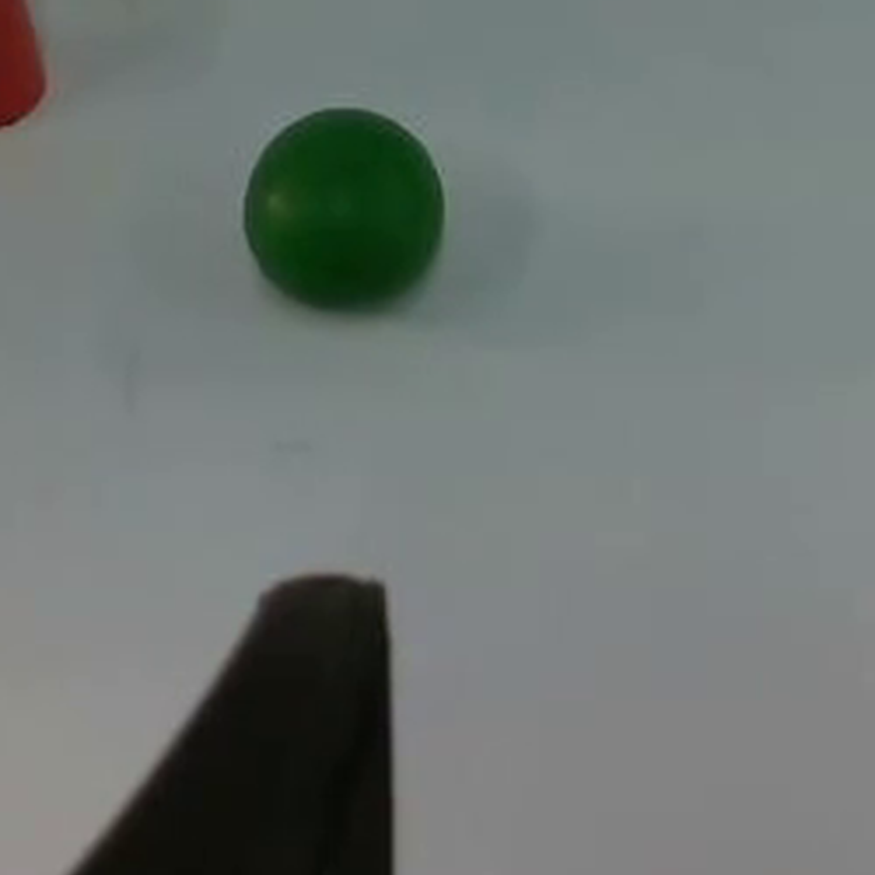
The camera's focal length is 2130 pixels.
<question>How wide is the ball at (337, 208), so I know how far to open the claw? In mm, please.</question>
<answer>Somewhere near 43 mm.</answer>
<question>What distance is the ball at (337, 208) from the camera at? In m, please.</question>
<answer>Around 0.456 m.</answer>
